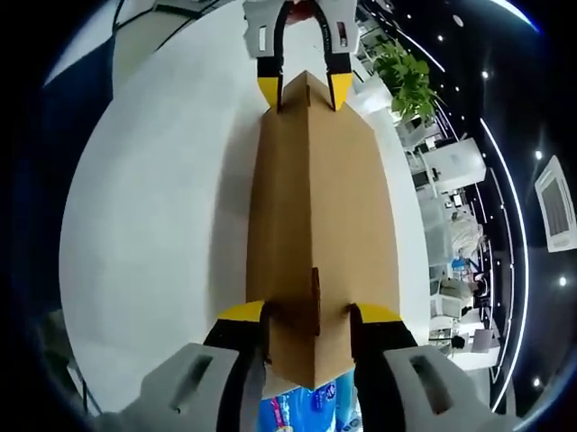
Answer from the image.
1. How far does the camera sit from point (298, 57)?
About 38.6 cm from the camera.
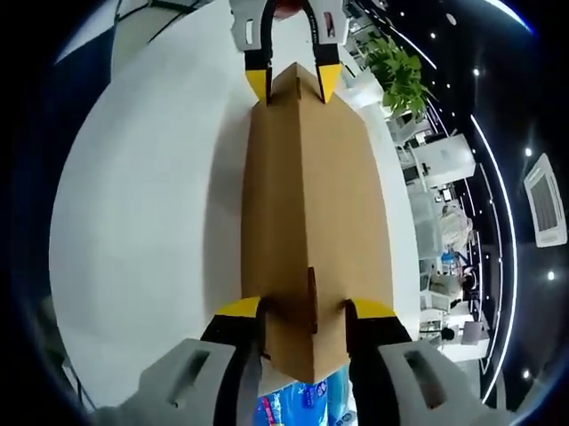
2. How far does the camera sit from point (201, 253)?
About 14.8 cm from the camera.
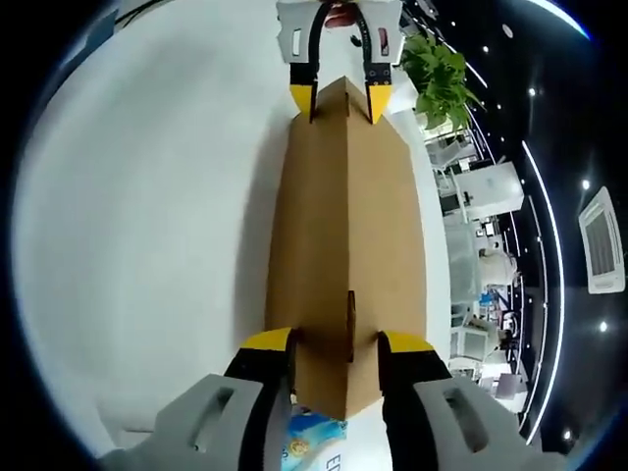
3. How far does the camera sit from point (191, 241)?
About 13.5 cm from the camera.
